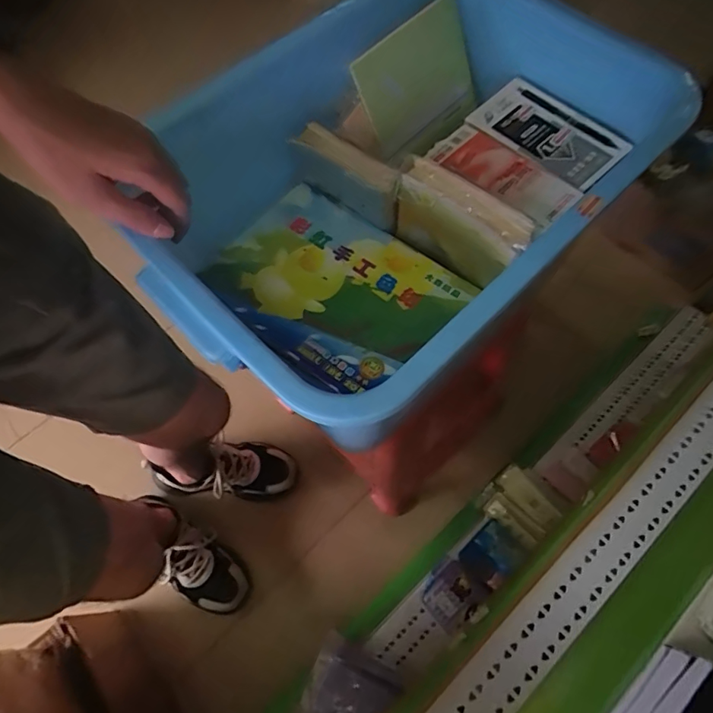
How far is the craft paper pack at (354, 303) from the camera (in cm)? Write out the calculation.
Edge pixels: (266, 211), (411, 357)
Real size parallel to the image plane ≈ 22.2 cm
Size in the image = √((411 - 266)² + (357 - 211)²) = 206 px
Focal length ≈ 490 px
Distance = focal length × real size / size in the image = 490 × 22.2 / 206 = 52.8 cm
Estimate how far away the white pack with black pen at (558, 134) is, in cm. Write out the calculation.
Edge pixels: (488, 98), (608, 170)
Real size parallel to the image plane ≈ 14.3 cm
Size in the image = √((608 - 488)² + (170 - 98)²) = 140 px
Distance = focal length × real size / size in the image = 490 × 14.3 / 140 = 50.0 cm
